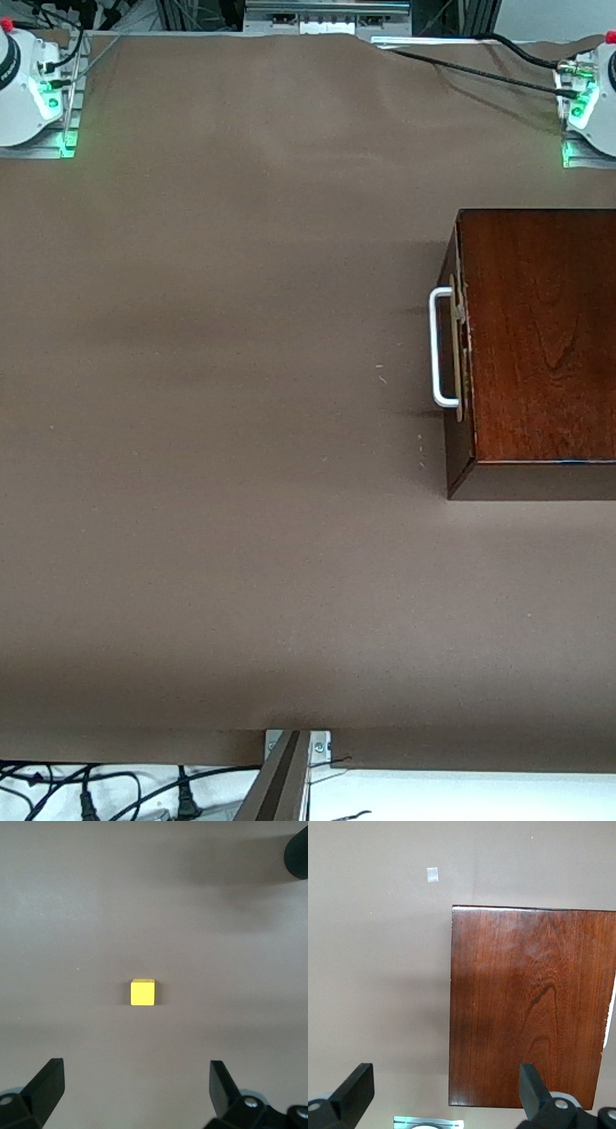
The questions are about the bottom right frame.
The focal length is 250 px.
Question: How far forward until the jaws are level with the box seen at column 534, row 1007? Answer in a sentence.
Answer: In the pointing direction, the distance still to close between the jaws and the box seen at column 534, row 1007 is 0.231 m.

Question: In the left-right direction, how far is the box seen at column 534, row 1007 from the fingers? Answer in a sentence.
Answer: Measured sideways from the fingers, the position of the box seen at column 534, row 1007 is 0.124 m right.

